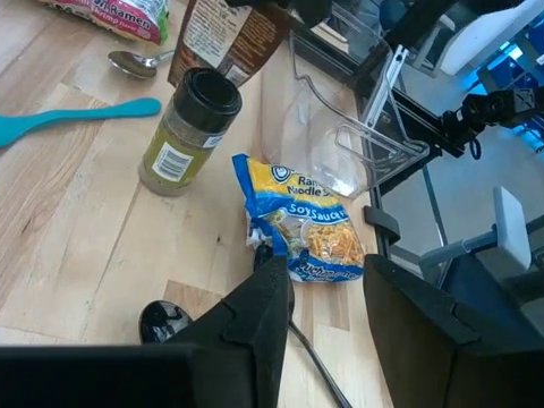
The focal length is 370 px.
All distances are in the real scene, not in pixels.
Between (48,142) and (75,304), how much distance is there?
131 millimetres

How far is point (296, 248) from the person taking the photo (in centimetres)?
31.1

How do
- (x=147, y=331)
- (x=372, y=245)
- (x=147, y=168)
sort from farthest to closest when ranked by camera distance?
1. (x=372, y=245)
2. (x=147, y=168)
3. (x=147, y=331)

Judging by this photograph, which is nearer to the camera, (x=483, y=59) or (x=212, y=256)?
(x=212, y=256)

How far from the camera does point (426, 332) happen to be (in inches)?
2.56

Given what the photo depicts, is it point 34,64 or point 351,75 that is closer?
point 34,64

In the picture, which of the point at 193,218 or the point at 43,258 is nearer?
the point at 43,258

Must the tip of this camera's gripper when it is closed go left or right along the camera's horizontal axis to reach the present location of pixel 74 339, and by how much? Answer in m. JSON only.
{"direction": "left", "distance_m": 0.138}

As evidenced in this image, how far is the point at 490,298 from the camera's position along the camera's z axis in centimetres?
109.3

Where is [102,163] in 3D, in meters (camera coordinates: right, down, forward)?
(-0.136, -0.032, 0.306)

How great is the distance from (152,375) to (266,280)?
51mm

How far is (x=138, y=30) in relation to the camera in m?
0.380

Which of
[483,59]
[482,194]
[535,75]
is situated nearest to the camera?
[482,194]

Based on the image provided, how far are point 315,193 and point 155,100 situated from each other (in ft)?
0.598

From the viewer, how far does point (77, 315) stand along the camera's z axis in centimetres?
23.8

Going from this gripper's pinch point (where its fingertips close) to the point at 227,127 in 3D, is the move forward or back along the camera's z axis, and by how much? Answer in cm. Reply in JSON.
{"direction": "forward", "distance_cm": 16.1}

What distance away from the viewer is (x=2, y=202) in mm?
252

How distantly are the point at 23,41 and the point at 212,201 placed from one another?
0.691 feet

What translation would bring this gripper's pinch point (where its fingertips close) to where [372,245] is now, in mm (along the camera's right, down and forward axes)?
(104, 30, 329)

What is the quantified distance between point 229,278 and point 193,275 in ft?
0.102

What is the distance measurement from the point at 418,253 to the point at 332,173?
5.932 feet

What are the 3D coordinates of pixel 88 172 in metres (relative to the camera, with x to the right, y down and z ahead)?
(-0.142, -0.024, 0.296)

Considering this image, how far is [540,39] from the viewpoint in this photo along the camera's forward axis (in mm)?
3557

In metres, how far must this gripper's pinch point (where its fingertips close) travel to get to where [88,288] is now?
0.202

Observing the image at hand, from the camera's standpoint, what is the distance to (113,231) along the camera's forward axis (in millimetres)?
280

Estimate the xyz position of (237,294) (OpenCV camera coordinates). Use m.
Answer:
(-0.007, 0.019, 0.078)

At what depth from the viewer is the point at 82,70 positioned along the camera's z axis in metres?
0.348
